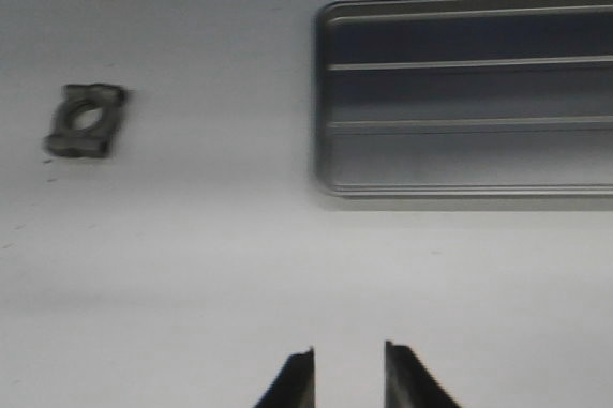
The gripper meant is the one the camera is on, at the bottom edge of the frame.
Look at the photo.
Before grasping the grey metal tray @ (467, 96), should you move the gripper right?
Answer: yes
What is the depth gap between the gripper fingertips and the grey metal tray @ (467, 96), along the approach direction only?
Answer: 24.8 centimetres
